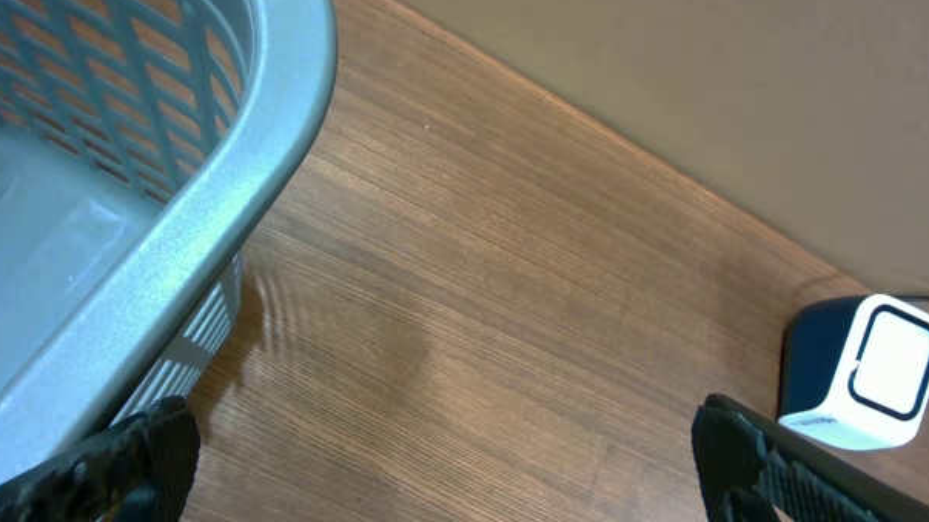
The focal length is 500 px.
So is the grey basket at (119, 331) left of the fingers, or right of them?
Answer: left
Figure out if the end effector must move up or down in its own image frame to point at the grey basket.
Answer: up
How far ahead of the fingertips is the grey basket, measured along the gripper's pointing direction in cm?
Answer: 0.5 cm
